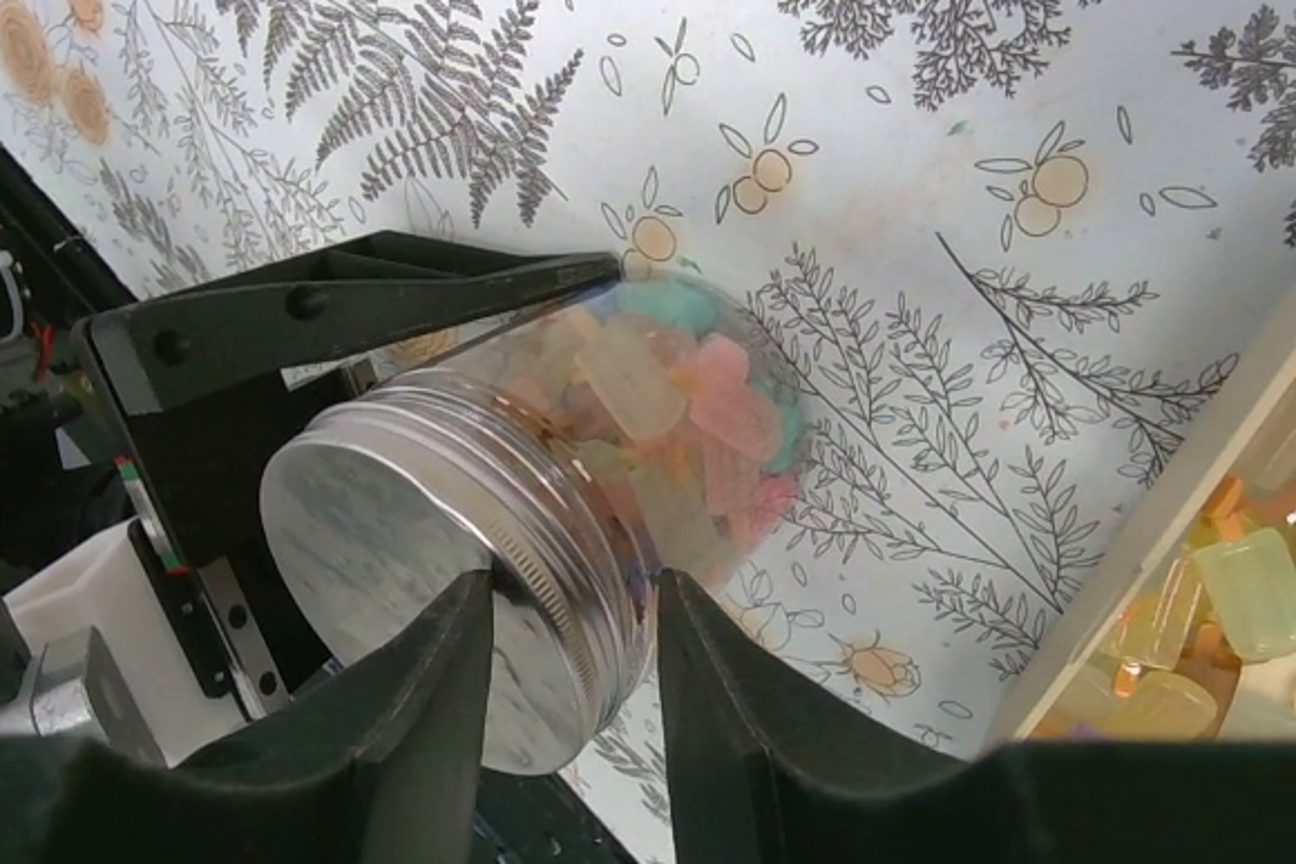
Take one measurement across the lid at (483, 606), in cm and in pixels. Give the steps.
Real size ≈ 7.7 cm
Edges: (322, 413), (591, 735)
Size in the image = √((591 - 322)² + (735 - 413)²) = 420 px
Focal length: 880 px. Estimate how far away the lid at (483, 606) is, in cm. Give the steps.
Distance = focal length × real size / size in the image = 880 × 7.7 / 420 = 16.1 cm
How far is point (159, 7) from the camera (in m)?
0.30
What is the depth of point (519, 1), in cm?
22.3
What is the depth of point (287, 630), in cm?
23.6
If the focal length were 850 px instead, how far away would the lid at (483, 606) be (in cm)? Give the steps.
Distance = focal length × real size / size in the image = 850 × 7.7 / 420 = 15.6 cm
